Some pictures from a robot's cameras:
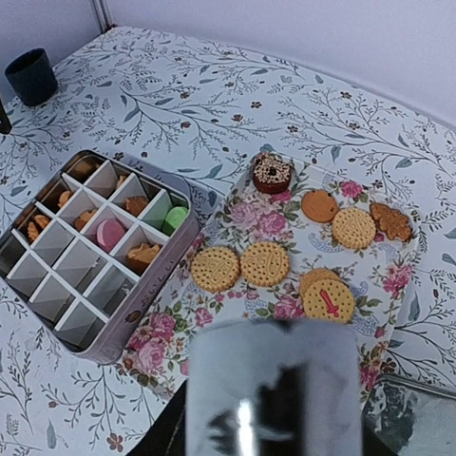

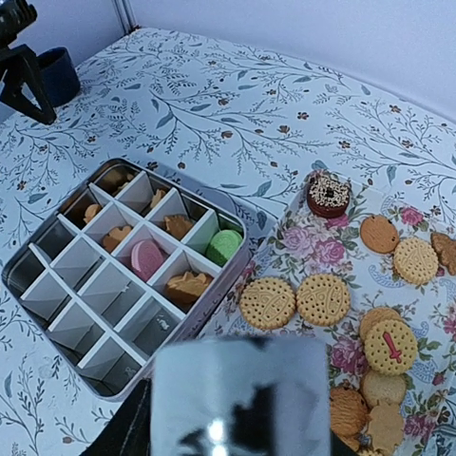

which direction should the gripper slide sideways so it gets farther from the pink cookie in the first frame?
right
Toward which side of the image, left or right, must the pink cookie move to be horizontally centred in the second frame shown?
right
